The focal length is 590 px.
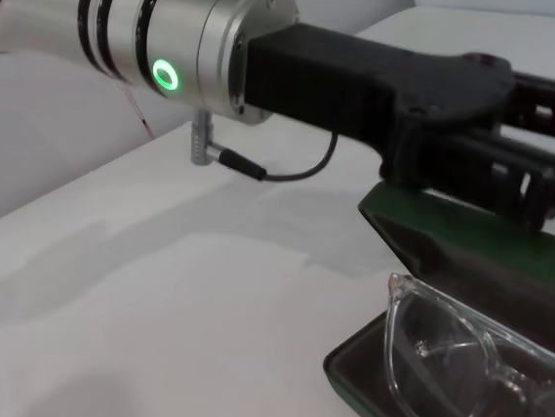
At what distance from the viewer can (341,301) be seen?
321 mm

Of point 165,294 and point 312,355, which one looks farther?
point 165,294

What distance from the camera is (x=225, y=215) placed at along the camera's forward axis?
450 mm

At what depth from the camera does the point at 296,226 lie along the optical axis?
40.2cm

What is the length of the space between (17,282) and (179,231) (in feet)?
0.479

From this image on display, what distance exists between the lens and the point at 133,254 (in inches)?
17.88

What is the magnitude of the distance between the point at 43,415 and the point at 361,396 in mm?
195

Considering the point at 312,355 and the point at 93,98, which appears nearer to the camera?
the point at 312,355

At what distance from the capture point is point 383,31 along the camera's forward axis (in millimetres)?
663

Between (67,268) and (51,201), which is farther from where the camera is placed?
(51,201)

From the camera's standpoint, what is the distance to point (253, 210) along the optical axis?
0.442m

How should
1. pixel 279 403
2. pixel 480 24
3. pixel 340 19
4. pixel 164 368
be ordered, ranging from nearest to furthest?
pixel 279 403
pixel 164 368
pixel 480 24
pixel 340 19

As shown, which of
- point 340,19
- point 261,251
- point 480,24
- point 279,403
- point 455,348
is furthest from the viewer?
point 340,19

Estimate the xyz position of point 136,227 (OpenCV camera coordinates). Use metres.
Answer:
(-0.117, 0.015, 0.490)

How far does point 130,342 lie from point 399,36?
0.431m

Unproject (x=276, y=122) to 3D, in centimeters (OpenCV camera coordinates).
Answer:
(-0.1, -8.2, 56.2)

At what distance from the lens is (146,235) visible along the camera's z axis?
47.0cm

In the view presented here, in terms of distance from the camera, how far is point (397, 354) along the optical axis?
245mm

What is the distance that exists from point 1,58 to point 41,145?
94 mm

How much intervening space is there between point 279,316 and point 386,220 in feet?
0.398

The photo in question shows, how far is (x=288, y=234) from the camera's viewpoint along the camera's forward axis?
396 mm

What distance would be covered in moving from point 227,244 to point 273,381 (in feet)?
0.462

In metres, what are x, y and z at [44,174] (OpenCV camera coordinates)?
(-0.250, -0.037, 0.643)
